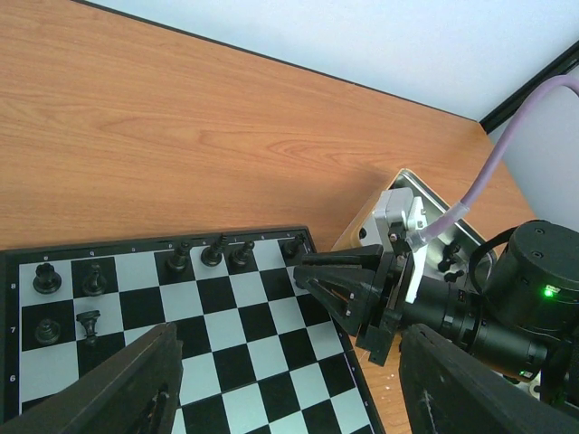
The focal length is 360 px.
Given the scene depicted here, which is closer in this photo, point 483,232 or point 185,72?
point 185,72

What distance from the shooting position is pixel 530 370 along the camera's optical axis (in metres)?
0.256

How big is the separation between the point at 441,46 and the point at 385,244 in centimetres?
56.9

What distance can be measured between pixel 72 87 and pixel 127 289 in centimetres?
24.8

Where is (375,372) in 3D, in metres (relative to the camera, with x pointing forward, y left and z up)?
(0.367, -0.093, -0.162)

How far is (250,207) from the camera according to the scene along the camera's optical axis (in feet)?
1.330

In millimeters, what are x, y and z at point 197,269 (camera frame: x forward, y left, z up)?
(320, 80, -47)

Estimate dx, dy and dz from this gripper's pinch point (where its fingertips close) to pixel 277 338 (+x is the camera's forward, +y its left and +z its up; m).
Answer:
(0.225, 0.010, -0.075)

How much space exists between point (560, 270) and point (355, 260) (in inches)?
5.94

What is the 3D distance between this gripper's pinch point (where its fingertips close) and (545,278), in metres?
0.197

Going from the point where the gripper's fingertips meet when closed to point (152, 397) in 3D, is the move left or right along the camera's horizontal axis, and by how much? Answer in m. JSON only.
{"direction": "left", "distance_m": 0.033}

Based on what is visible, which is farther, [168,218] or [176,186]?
[176,186]

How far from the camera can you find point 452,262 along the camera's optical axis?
50.0 centimetres

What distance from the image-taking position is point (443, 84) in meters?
0.756

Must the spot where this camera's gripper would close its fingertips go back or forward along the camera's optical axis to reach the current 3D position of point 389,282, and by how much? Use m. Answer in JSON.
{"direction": "forward", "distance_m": 0.195}

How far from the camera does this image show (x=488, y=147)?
787 mm

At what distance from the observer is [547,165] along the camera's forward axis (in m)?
0.767

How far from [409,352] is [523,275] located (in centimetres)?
17.5

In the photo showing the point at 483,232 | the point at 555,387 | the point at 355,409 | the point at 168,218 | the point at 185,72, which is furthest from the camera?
the point at 483,232

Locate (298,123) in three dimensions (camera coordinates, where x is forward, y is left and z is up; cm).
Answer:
(52.6, -1.7, 14.0)

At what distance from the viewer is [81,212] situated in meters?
0.317

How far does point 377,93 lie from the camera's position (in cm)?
68.7

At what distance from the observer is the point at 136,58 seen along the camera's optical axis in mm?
449

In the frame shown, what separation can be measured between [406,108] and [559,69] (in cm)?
35.3

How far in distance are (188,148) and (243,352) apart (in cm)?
23.6

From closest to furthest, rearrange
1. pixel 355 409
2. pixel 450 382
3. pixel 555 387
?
1. pixel 450 382
2. pixel 555 387
3. pixel 355 409

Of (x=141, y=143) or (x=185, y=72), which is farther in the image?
(x=185, y=72)
